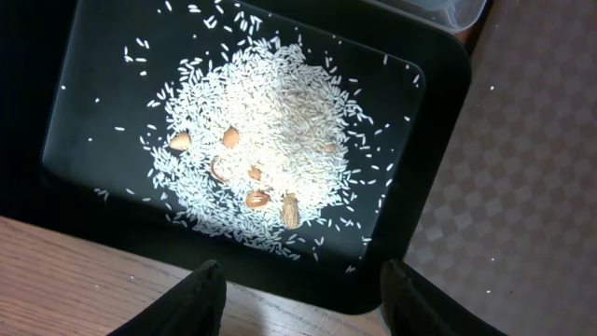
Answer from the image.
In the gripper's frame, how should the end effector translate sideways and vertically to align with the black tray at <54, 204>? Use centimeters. Shift 17.1 cm left and 4.2 cm down.
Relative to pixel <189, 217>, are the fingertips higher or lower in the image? In the image, the fingertips appear lower than pixel <189, 217>.
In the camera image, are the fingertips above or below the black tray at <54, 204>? In the camera image, the fingertips are below the black tray at <54, 204>.
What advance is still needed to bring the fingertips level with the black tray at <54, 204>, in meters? Approx. 0.105 m.
